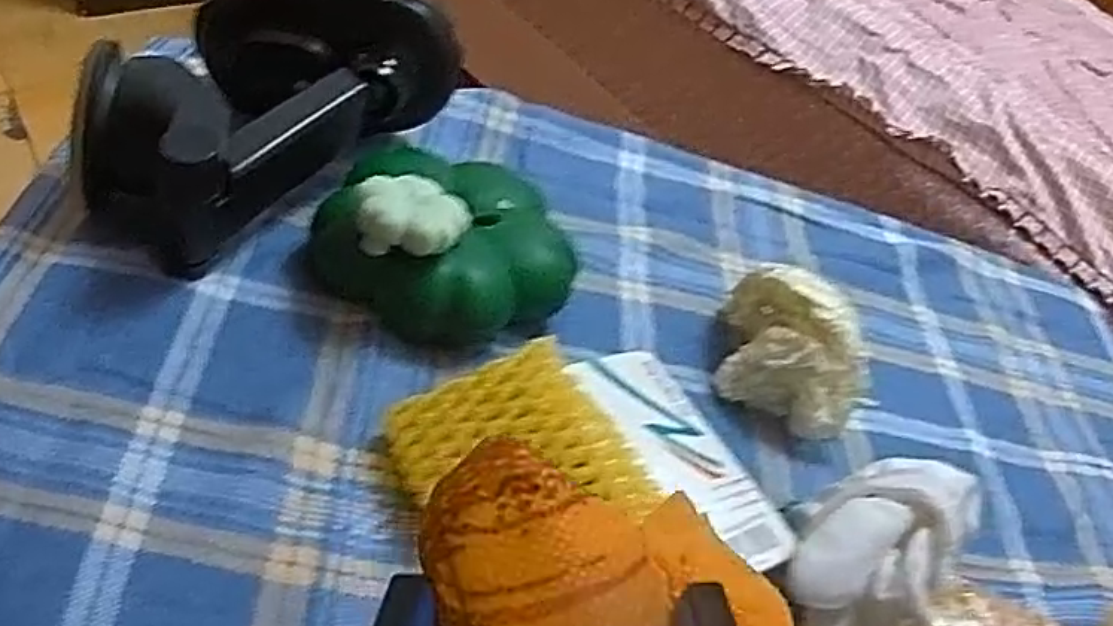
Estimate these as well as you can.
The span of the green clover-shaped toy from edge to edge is 0.09 m.
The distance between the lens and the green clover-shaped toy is 0.30 m.
